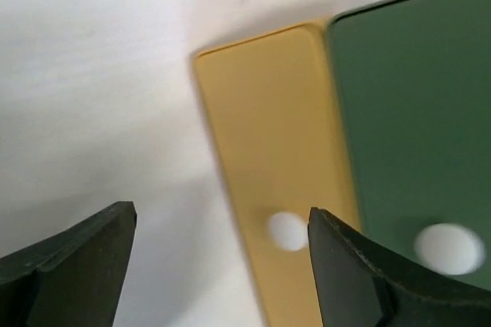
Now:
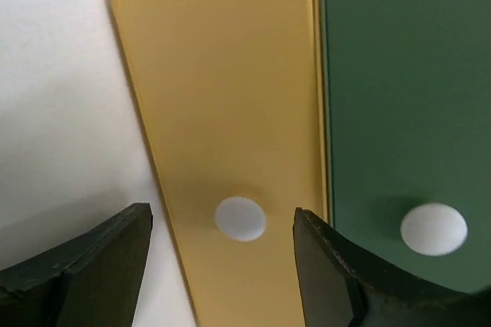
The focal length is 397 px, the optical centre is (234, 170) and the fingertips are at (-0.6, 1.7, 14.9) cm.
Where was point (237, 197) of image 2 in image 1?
[283, 212]
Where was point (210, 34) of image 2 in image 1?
[253, 84]
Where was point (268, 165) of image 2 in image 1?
[305, 185]
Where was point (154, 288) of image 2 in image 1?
[223, 289]
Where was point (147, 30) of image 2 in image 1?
[213, 84]
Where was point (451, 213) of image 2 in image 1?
[465, 233]
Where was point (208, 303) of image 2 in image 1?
[274, 311]
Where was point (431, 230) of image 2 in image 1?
[447, 249]
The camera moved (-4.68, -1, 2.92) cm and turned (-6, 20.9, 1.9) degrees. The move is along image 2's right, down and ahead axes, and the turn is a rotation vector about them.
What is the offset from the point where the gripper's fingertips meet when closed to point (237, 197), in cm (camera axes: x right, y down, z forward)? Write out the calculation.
Match in image 1: (283, 212)
Lens distortion: small
With the camera's turn undone = (283, 212) rotated by (6, -20.9, -1.9) degrees = (137, 171)
Disparity in x = 137 - 237 = -100 px
Pixels from centre = 137 - 234 = -97 px
Depth = (focal length × move right - pixels from centre × move ahead) / disparity = (397 × (-4.68) - (-97) × 2.92) / (-100) = (-1857.96 - (-283.24)) / (-100) = -1574.72 / (-100) = 15.7 cm
Right of the camera = (x - centre x) × depth / focal length = (237 - 234) × 15.7 / 397 = 0.1 cm
Down from the camera = (y - centre y) × depth / focal length = (197 - 170) × 15.7 / 397 = 1.1 cm
From the fingertips = (right, down, depth) - fingertips = (0.1, 1.1, 15.7) - (-0.6, 1.7, 14.9) = (0.7, -0.6, 0.8) cm
Between the fingers? maybe
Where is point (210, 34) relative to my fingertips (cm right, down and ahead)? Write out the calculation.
Match in image 1: (253, 84)
Lens distortion: small
With the camera's turn undone = (253, 84) rotated by (6, -20.9, -1.9) degrees = (98, 35)
Disparity in x = 98 - 210 = -112 px
Pixels from centre = 98 - 234 = -136 px
Depth = (focal length × move right - pixels from centre × move ahead) / disparity = (397 × (-4.68) - (-136) × 2.92) / (-112) = (-1857.96 - (-397.12)) / (-112) = -1460.84 / (-112) = 13.0 cm
Right of the camera = (x - centre x) × depth / focal length = (210 - 234) × 13.0 / 397 = -0.8 cm
Down from the camera = (y - centre y) × depth / focal length = (34 - 170) × 13.0 / 397 = -4.5 cm
From the fingertips = (right, down, depth) - fingertips = (-0.8, -4.5, 13.0) - (-0.6, 1.7, 14.9) = (-0.2, -6.2, -1.9) cm
Between the fingers? no
